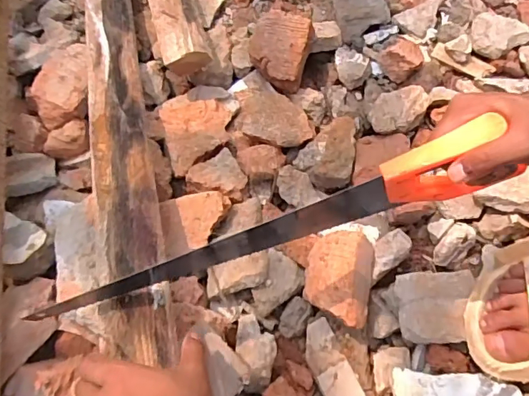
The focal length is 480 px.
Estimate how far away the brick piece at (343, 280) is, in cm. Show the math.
Opposite edges: (347, 230), (347, 327)
Physical size ≈ 11.0 cm
Size in pixels = 327 - 230 = 97 px
Depth = focal length × physical size / size in pixels = 480 × 11.0 / 97 = 54.4 cm
